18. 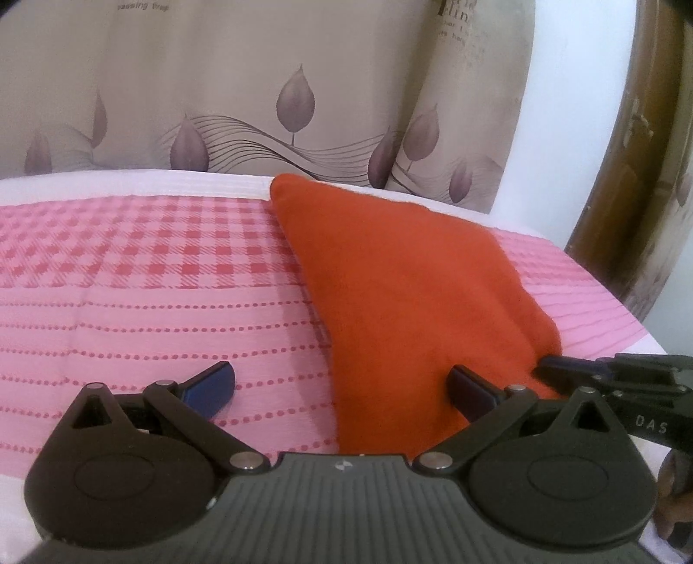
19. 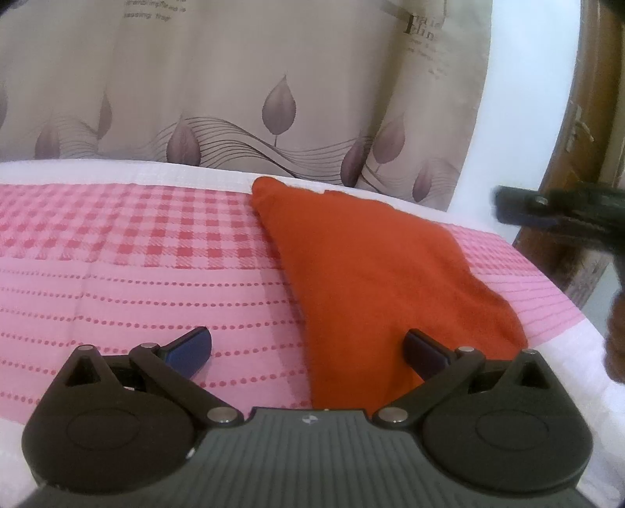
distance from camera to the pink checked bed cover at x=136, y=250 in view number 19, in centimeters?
20.5cm.
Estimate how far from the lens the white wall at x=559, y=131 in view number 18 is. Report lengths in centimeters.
51.2cm.
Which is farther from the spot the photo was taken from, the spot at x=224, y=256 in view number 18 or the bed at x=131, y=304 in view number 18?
The spot at x=224, y=256 in view number 18.
